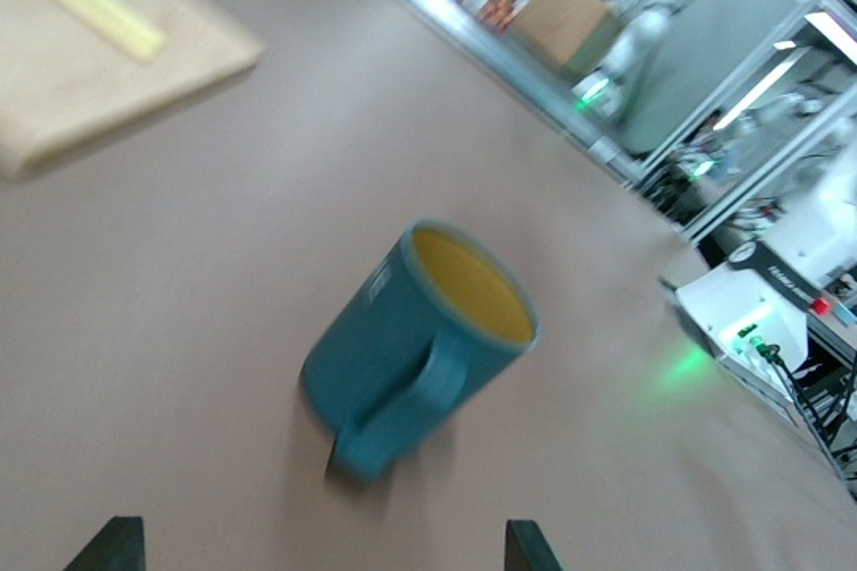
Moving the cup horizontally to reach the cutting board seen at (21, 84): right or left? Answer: Left.
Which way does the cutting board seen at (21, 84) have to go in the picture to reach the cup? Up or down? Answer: Down.
